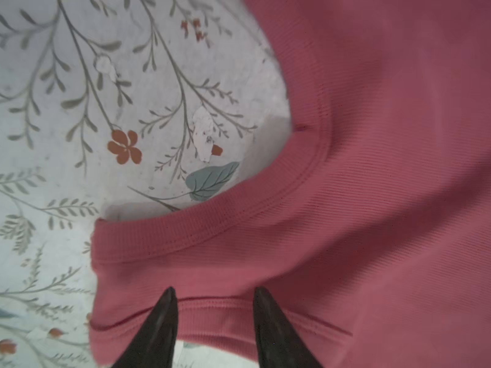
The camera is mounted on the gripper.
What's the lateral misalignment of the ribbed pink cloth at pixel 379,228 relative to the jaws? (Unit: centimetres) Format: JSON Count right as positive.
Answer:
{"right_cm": 9.5}
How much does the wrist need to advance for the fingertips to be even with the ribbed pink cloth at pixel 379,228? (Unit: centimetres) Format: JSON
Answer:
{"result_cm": 3.3}
